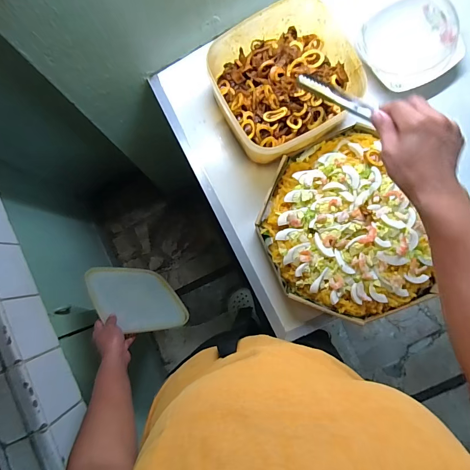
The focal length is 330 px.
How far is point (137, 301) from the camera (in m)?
0.752
